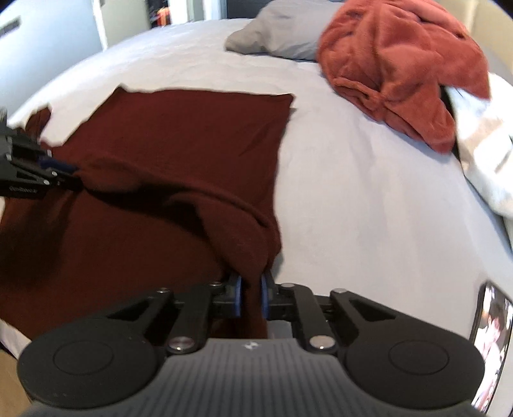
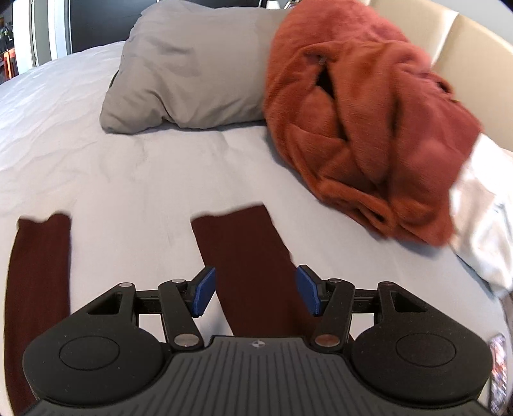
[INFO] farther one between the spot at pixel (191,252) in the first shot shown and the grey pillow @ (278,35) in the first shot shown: The grey pillow @ (278,35) in the first shot shown
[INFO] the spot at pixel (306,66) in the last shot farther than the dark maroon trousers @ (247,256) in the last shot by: 2 in
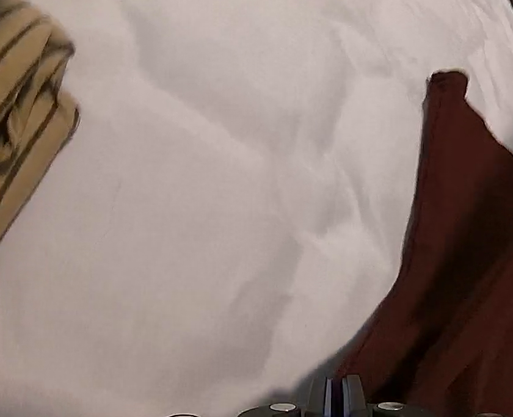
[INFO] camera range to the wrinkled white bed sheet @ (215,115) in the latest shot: 8 in
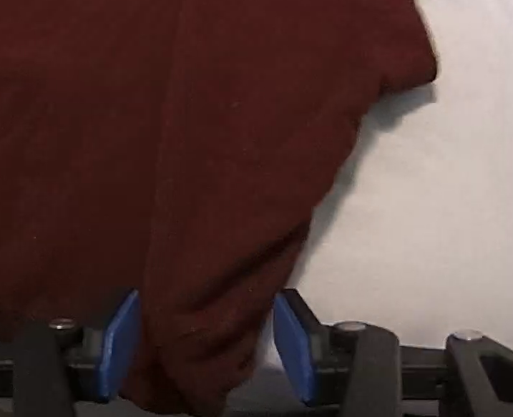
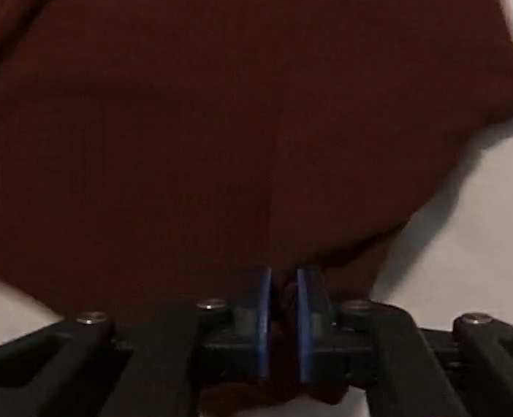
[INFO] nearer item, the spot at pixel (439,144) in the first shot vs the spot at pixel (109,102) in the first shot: The spot at pixel (439,144) in the first shot
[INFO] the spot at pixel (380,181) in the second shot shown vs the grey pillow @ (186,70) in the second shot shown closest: The spot at pixel (380,181) in the second shot shown
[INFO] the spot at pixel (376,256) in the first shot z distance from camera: 8 in
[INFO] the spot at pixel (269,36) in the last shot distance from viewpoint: 11 in
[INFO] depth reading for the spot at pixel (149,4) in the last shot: 12 in
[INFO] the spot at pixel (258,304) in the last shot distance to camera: 4 in
